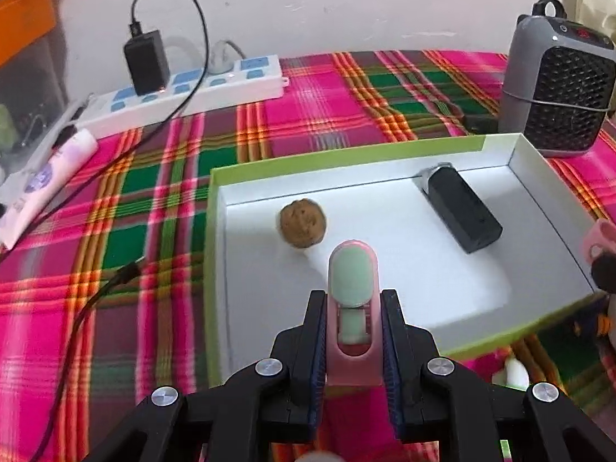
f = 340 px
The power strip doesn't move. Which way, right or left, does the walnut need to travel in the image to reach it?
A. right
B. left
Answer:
B
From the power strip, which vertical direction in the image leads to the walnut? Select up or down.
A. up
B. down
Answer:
B
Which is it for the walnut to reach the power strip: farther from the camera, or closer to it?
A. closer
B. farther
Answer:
B
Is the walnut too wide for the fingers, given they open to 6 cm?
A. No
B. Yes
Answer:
A
